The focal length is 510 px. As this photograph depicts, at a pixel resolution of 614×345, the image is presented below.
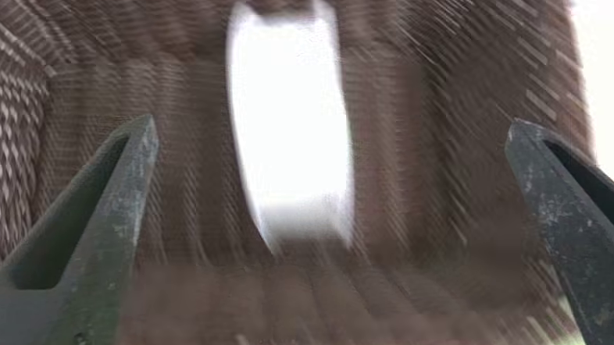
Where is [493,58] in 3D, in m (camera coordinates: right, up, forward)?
(0.089, 0.055, 0.241)

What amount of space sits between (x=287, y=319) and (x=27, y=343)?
0.432ft

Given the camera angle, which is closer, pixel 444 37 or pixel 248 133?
pixel 248 133

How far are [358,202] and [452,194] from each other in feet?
0.166

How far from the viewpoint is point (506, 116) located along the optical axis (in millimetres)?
231

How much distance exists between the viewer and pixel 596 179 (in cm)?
9.7

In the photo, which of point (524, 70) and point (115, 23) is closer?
point (524, 70)

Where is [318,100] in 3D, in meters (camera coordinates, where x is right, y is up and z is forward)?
(0.004, 0.027, 0.186)

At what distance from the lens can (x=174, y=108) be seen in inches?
11.71

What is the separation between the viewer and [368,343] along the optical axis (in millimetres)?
179

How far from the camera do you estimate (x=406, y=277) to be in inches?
9.60

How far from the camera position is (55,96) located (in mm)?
296

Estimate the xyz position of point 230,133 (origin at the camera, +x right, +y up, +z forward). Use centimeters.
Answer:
(-4.5, 2.3, 29.4)

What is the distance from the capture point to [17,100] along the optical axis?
0.911 ft

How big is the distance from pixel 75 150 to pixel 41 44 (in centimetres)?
6.6

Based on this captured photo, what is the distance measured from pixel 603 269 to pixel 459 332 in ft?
0.342

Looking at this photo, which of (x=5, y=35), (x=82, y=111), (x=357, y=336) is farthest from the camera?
(x=82, y=111)

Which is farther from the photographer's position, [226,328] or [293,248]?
[293,248]

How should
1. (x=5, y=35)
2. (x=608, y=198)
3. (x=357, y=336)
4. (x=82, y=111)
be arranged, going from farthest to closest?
(x=82, y=111) > (x=5, y=35) > (x=357, y=336) > (x=608, y=198)

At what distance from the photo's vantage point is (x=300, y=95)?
186 mm

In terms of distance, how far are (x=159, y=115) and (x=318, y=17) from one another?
10.9 centimetres

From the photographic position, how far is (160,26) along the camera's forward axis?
283 millimetres

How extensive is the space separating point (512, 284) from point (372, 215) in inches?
3.46
